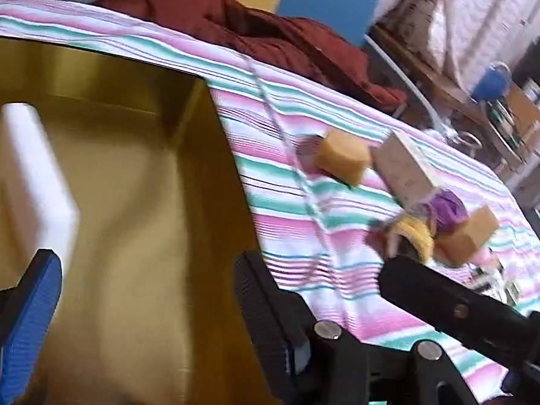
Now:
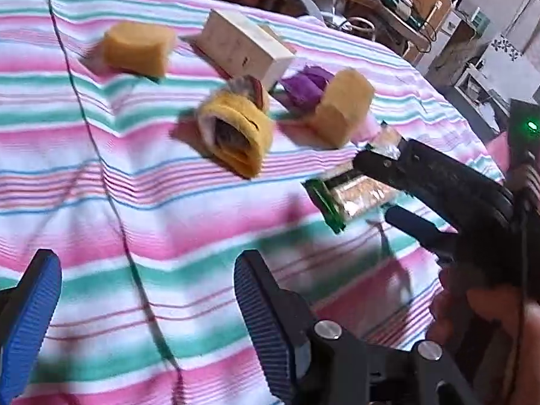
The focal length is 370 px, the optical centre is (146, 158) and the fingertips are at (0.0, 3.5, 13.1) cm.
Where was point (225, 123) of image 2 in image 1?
[408, 241]
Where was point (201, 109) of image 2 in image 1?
[391, 225]
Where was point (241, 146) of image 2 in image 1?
[413, 260]
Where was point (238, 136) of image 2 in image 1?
[413, 253]
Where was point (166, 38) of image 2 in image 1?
[366, 154]
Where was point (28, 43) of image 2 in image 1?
[254, 127]
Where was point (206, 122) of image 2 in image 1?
[394, 237]
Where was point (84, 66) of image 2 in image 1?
[297, 161]
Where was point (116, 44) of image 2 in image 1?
[331, 152]
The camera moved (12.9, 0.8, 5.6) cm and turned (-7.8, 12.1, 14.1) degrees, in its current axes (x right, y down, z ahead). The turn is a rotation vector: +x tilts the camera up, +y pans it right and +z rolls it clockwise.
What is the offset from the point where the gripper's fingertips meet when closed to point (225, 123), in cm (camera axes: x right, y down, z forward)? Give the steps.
In image 1: (408, 241)
Lens distortion: too large to triangulate
Estimated depth ≈ 27.9 cm
Right of the camera ≈ 6.1 cm
Down from the camera ≈ -2.7 cm
Offset = (right, down, depth) - fingertips = (6.1, -2.7, 27.9) - (0.0, 3.5, 13.1) = (6.1, -6.2, 14.8) cm
Between the fingers? no
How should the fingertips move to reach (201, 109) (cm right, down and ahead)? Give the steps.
In image 1: (391, 225)
Lens distortion: too large to triangulate
Estimated depth ≈ 27.8 cm
Right of the camera = (x - centre x) × depth / focal length = (201 - 146) × 27.8 / 370 = 4.1 cm
Down from the camera = (y - centre y) × depth / focal length = (109 - 158) × 27.8 / 370 = -3.7 cm
Offset = (right, down, depth) - fingertips = (4.1, -3.7, 27.8) - (0.0, 3.5, 13.1) = (4.1, -7.2, 14.7) cm
Between the fingers? no
